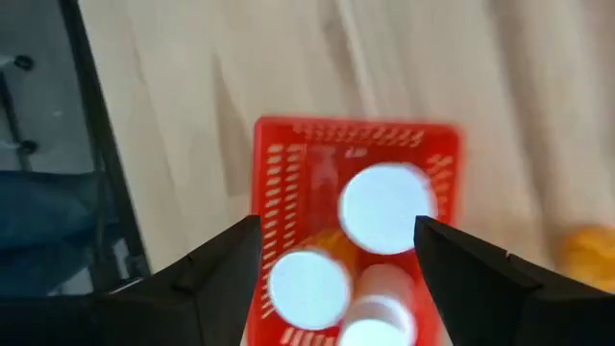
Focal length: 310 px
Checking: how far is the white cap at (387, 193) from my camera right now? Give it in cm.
The depth is 15.2 cm.
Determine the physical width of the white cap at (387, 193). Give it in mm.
That'd be about 46 mm.
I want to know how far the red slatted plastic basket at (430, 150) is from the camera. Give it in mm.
That's 183 mm.
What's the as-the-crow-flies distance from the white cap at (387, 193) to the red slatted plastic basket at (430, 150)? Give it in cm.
Approximately 5.0 cm.
